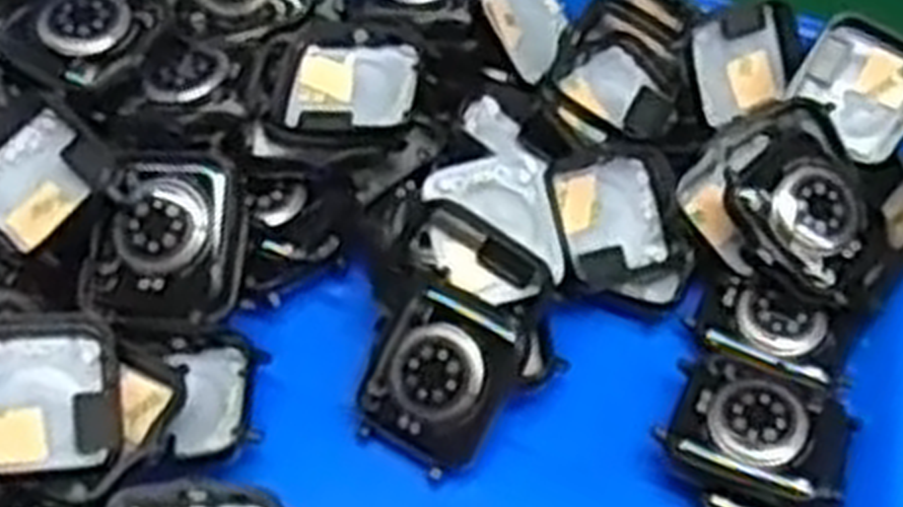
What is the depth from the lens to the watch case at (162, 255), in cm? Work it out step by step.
Opposite edges: (165, 153), (165, 334)
Actual size parallel to the image plane ≈ 4.7 cm
Apparent size = 334 - 153 = 181 px
Focal length ≈ 1420 px
Distance from the camera = focal length · actual size / apparent size = 1420 · 4.7 / 181 = 36.9 cm
